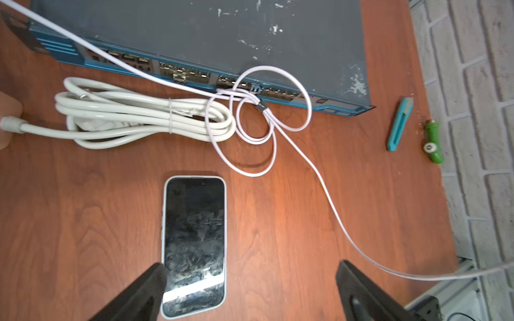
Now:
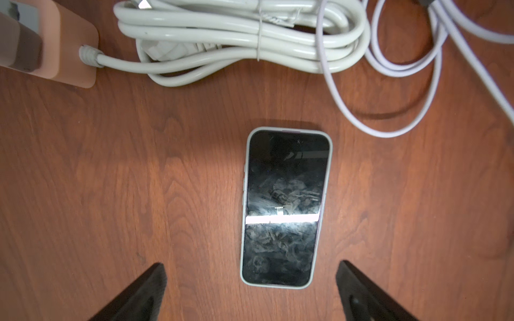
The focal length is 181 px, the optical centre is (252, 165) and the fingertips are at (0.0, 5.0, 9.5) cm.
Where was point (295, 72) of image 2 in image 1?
[197, 140]
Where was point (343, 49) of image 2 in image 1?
[223, 130]
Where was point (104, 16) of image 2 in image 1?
[33, 95]
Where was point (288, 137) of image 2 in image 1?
[196, 181]
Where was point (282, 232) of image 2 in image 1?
[197, 256]
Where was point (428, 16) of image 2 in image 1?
[264, 116]
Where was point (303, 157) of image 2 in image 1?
[207, 194]
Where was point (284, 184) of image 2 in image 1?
[195, 216]
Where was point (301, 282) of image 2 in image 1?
[218, 300]
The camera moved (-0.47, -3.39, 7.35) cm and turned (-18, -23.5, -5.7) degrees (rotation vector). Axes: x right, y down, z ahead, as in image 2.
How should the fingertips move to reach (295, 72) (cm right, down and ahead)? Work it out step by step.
In image 1: (197, 140)
Lens distortion: small, but non-square pixels can throw off triangulation
Depth ~ 15.5 cm
Right of the camera ~ 3.7 cm
Down from the camera ~ -7.5 cm
Offset = (right, down, depth) - fingertips = (3.7, -7.5, 15.5) - (0.0, 5.0, 9.5) = (3.7, -12.5, 6.0) cm
Between the fingers? no
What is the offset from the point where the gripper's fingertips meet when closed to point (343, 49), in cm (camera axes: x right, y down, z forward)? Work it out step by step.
In image 1: (223, 130)
Lens distortion: small, but non-square pixels can throw off triangulation
Depth ~ 13.0 cm
Right of the camera ~ 6.6 cm
Down from the camera ~ -7.8 cm
Offset = (right, down, depth) - fingertips = (6.6, -7.8, 13.0) - (0.0, 5.0, 9.5) = (6.6, -12.8, 3.5) cm
Between the fingers? no
